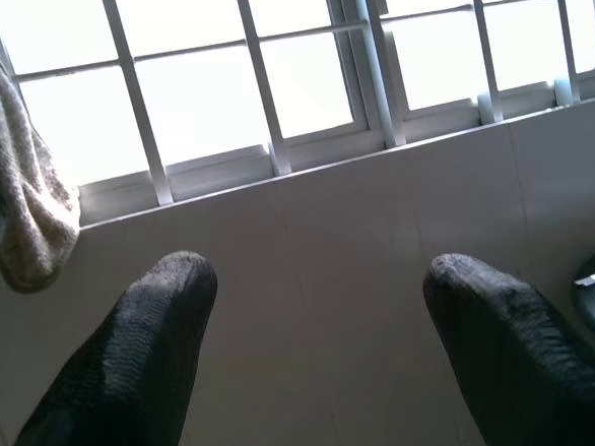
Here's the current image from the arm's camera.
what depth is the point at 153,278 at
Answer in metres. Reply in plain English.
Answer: The point at 153,278 appears at a camera distance of 0.081 m.
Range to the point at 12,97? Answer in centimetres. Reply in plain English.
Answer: Along the camera's viewing axis, the point at 12,97 is 43.3 cm out.
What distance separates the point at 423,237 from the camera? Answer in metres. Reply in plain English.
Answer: Relative to the camera, the point at 423,237 sits at a depth of 0.588 m.
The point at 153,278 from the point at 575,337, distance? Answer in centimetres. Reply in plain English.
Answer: The distance from the point at 153,278 to the point at 575,337 is 7.4 cm.
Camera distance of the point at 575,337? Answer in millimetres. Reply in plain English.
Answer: The point at 575,337 sits 65 mm from the camera.
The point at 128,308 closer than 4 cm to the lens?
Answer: no
